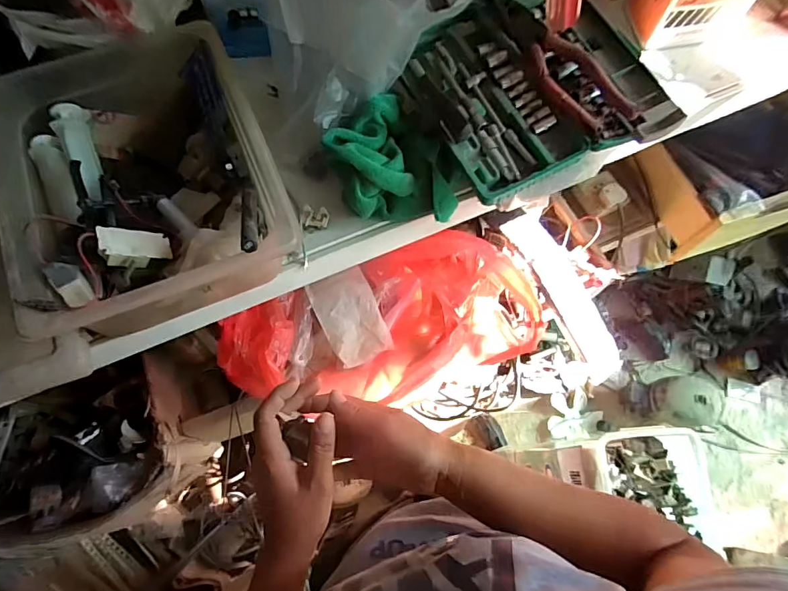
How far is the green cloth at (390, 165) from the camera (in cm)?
48.6
